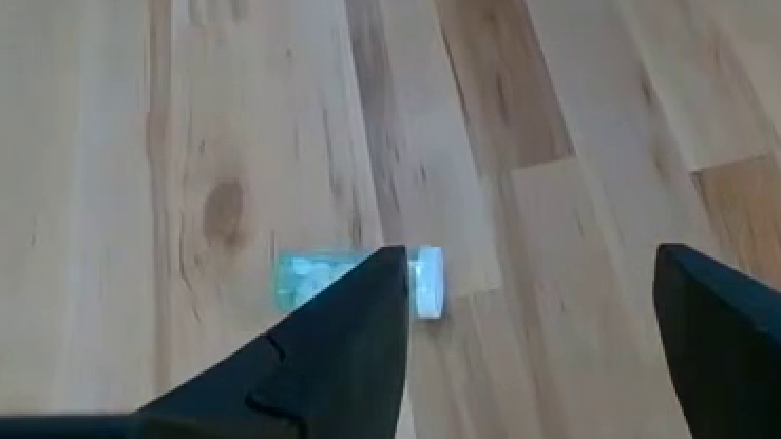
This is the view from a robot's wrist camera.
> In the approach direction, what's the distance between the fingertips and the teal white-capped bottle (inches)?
5.3 inches
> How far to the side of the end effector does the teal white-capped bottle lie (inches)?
left: 3.0 inches
